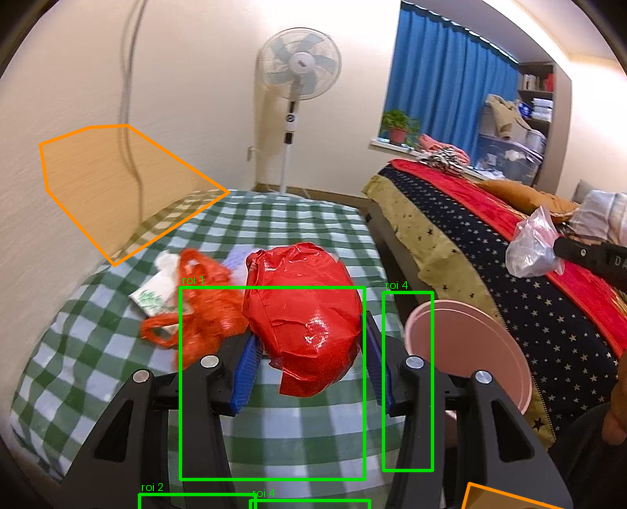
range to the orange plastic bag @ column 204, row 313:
0.200m
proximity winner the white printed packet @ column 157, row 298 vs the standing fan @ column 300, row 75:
the white printed packet
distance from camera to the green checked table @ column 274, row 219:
0.527m
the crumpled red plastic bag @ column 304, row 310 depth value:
0.098m
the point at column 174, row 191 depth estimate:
0.520m
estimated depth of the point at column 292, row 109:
1.164m
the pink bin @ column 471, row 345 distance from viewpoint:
0.363m
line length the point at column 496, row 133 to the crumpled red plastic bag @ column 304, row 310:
2.588m
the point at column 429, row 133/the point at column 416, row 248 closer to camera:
the point at column 416, row 248
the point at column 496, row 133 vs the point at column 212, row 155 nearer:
the point at column 212, row 155
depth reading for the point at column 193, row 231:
0.418m
